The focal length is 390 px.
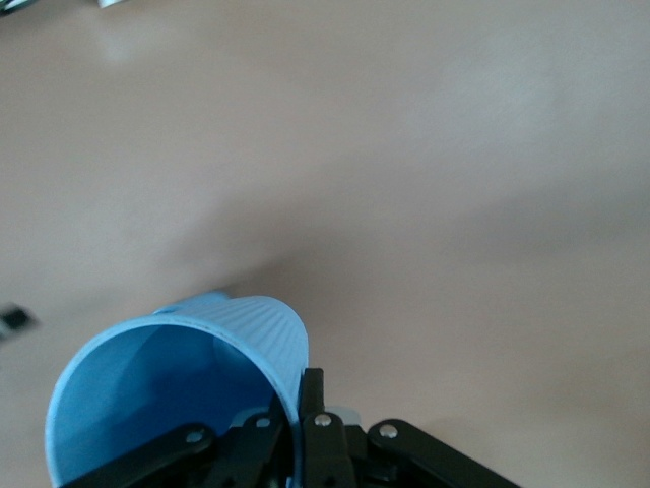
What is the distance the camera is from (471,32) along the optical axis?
44.2 centimetres

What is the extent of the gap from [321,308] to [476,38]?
14.82 inches

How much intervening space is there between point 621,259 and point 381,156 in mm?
312

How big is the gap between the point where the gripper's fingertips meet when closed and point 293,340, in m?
0.03

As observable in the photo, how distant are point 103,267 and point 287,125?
330 mm

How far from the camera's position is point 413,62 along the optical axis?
1.498 feet

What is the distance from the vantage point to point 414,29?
0.45 metres

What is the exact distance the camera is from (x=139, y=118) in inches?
20.10

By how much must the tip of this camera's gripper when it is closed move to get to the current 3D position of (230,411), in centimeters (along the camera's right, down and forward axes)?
(-4.1, 2.8, 4.5)

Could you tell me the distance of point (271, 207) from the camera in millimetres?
511

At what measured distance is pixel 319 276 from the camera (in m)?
0.52

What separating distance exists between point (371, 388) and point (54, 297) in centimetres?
47.9

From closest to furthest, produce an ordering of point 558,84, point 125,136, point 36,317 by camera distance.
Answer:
point 558,84 < point 125,136 < point 36,317

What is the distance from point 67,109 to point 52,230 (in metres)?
0.17

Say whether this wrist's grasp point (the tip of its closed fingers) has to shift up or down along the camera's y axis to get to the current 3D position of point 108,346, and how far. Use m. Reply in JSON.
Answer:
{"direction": "up", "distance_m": 0.021}

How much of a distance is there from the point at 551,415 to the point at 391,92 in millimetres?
463

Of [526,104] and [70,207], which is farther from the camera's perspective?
[70,207]

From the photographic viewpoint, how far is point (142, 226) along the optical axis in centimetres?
53.5

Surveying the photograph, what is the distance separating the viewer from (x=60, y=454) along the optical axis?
0.13 metres

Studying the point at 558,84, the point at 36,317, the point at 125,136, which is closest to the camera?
the point at 558,84

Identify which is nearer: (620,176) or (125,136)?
(620,176)

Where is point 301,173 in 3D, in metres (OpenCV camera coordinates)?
(-0.034, -0.091, 0.498)

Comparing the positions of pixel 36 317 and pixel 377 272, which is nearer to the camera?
pixel 377 272

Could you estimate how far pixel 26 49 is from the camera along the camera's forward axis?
51.1cm

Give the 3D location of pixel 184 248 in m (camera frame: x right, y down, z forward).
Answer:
(-0.195, 0.004, 0.534)

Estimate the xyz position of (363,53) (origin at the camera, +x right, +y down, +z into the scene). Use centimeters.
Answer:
(4.2, -22.7, 46.3)

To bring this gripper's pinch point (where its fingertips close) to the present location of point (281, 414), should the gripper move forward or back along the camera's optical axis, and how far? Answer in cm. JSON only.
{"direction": "back", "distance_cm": 3.9}
